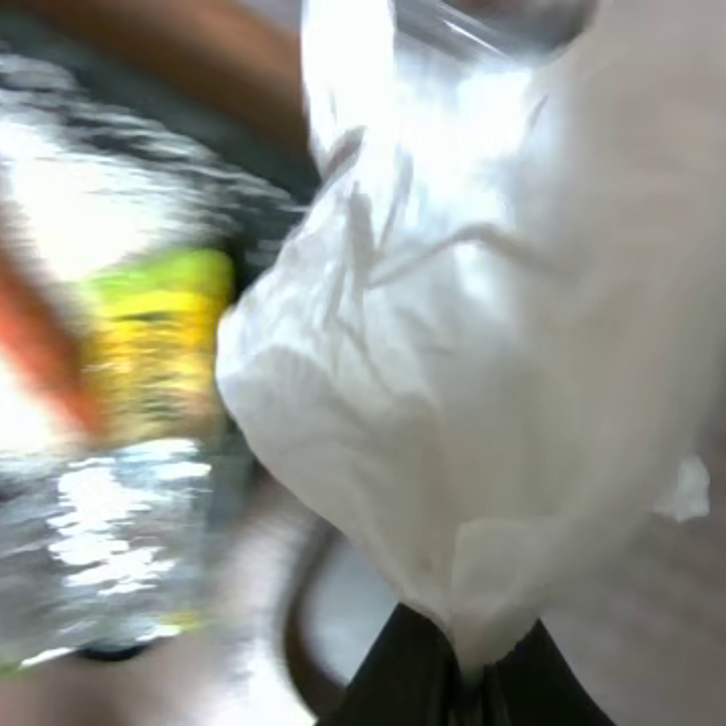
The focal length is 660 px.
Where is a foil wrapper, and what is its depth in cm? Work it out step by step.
Pixel: (77, 567)
Endpoints: (58, 475), (90, 645)
Size in the image = √((90 - 58)² + (645 - 475)²) = 173 px
Physical size ≈ 5.9 cm
Distance from the camera = focal length · physical size / size in the image = 660 · 5.9 / 173 = 22.5 cm
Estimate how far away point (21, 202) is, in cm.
24.2
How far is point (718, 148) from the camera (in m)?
0.264
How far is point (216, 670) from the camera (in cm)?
26.7
